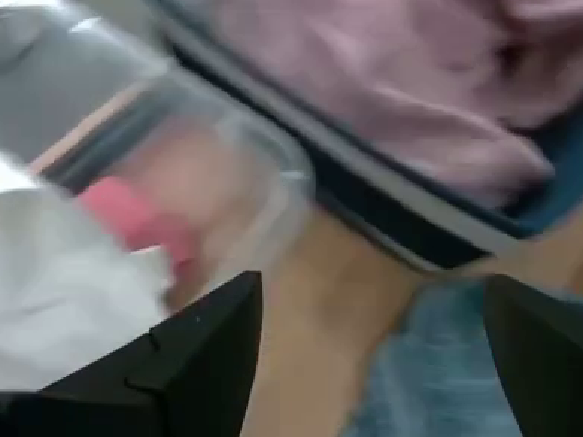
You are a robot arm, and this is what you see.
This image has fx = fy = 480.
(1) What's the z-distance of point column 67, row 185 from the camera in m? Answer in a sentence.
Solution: Point column 67, row 185 sits about 0.350 m away.
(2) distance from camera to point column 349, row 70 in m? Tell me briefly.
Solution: 0.259 m or so.
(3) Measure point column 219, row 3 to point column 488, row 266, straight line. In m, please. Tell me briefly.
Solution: Roughly 0.260 m in a straight line.
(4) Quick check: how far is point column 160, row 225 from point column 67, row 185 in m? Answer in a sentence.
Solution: My estimate is 0.081 m.
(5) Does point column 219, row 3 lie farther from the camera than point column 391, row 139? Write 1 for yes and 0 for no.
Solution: 1
